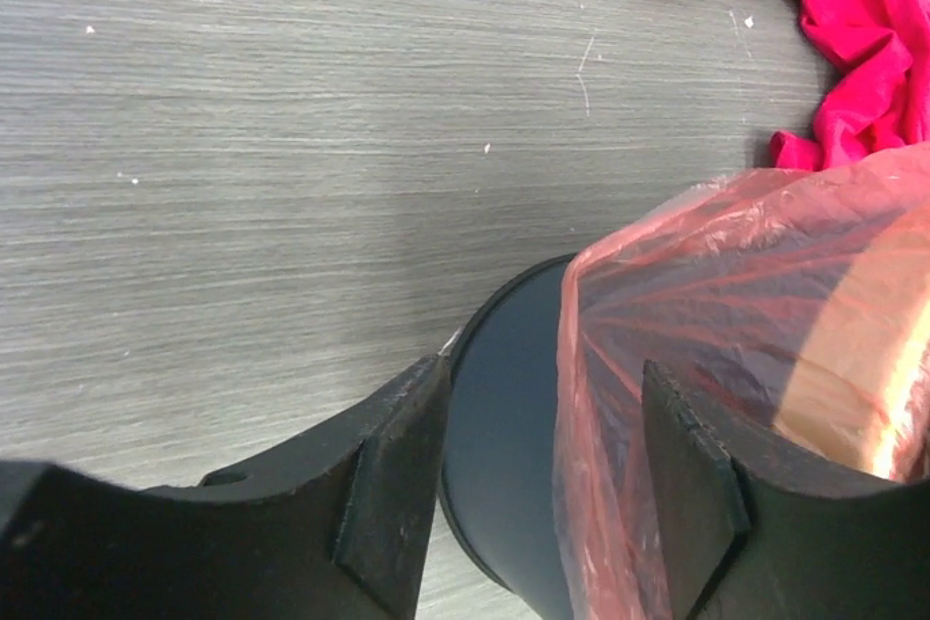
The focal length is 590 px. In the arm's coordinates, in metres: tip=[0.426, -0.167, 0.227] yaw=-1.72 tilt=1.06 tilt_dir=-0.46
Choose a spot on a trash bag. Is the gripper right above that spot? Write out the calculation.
Trash bag: at (886, 294)
Spot straight below the gripper: (378, 365)
Error right in the picture ≈ 0.061 m
Error up in the picture ≈ 0.016 m
Picture right, in the arm's axes = (cos(yaw), sin(yaw)) = (cos(-1.72), sin(-1.72)) = (-0.149, -0.989)
Picture up, in the arm's axes = (-sin(yaw), cos(yaw)) = (0.989, -0.149)
Move = error right * picture right + error up * picture up = 0.061 * (-0.149, -0.989) + 0.016 * (0.989, -0.149) = (0.007, -0.063) m
New position = tip + move = (0.426, -0.167) + (0.007, -0.063) = (0.433, -0.230) m
Length of the move = sqrt(0.007^2 + (-0.063)^2) = 0.063 m
Lined up (within 0.02 m)? 0.063 >= 0.02, so no
